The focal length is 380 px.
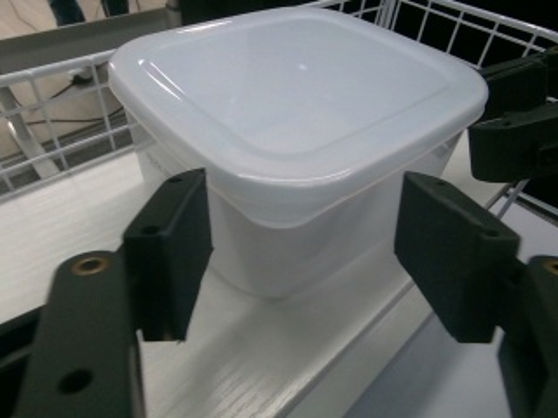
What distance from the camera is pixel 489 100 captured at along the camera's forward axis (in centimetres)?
17.8

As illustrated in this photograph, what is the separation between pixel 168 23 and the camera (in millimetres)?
1533

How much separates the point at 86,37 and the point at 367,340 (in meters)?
1.555

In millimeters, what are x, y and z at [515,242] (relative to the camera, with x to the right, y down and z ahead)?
(47, 7, 75)

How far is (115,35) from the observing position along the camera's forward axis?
1498 millimetres

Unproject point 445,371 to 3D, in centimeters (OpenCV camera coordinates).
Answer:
(14.8, 14.5, 33.5)

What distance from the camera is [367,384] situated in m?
0.307

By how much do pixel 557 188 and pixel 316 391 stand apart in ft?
1.585

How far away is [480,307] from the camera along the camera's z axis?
78 millimetres

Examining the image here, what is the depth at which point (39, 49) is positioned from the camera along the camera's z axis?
1.327 m

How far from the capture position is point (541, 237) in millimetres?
453

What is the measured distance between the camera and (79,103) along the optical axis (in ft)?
5.715

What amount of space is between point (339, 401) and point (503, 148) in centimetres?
23.8

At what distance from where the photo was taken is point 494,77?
0.174 m

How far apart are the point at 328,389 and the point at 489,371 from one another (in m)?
0.154

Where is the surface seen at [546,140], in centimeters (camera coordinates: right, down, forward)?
(9.4, -2.4, 13.3)
